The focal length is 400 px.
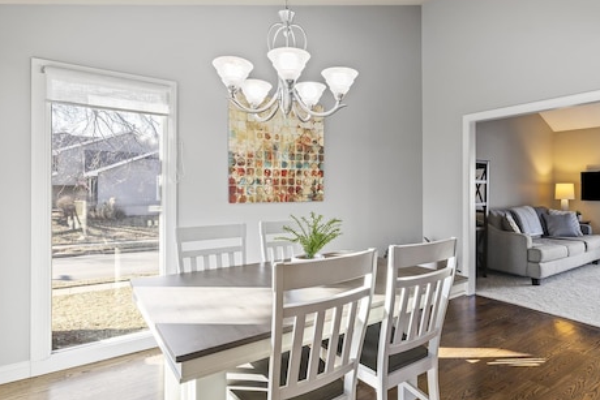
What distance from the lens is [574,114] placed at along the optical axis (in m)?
6.49

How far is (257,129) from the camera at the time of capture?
11.9ft

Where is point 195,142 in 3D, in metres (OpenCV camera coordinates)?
(-0.84, -0.47, 3.33)

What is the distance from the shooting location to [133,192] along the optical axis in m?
3.14

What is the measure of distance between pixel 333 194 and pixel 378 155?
2.50ft

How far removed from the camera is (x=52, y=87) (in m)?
2.77

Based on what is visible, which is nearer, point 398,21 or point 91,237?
point 91,237

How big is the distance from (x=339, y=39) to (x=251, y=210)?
2.03 metres

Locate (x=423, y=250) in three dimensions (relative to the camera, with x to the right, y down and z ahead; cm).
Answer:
(51, 21, 160)

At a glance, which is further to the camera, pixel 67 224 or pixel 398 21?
pixel 398 21

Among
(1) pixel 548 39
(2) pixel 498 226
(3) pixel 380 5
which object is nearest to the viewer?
(1) pixel 548 39

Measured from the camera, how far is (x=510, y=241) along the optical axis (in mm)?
4878

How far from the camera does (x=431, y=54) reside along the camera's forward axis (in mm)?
4625

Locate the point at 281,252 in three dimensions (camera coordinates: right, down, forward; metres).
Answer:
(-0.12, 0.37, 2.92)

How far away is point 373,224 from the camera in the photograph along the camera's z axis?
174 inches

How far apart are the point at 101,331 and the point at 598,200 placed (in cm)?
753

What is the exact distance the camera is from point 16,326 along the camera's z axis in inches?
108

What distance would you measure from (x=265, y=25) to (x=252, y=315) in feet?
9.25

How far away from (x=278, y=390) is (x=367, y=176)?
323 centimetres

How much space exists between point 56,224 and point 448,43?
4.17 m

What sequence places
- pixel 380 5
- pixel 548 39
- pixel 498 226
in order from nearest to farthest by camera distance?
pixel 548 39 → pixel 380 5 → pixel 498 226

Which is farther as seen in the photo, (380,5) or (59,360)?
(380,5)

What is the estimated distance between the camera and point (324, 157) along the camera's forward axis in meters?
4.06
